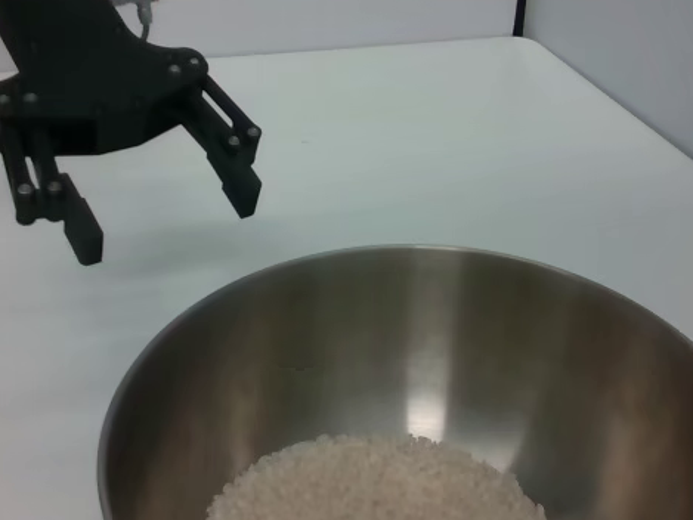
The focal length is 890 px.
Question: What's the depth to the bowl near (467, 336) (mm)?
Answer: Maybe 406 mm.

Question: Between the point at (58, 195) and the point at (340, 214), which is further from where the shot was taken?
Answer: The point at (340, 214) is the more distant one.

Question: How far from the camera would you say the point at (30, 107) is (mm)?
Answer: It's roughly 368 mm from the lens.

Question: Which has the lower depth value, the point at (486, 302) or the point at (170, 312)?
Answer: Looks like the point at (486, 302).

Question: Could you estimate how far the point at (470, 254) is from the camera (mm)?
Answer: Roughly 399 mm from the viewpoint.

